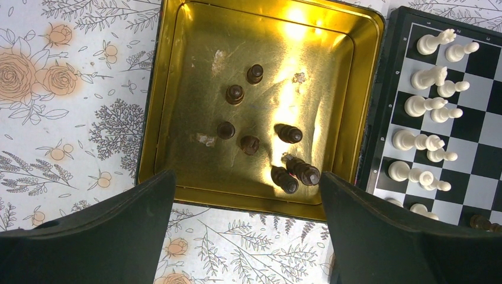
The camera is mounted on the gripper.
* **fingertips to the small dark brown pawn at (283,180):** 6.9cm
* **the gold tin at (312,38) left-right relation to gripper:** right
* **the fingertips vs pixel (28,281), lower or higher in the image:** higher
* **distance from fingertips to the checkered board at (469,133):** 23.8cm
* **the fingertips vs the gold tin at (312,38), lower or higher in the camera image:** lower
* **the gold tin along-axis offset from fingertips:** 14.6cm
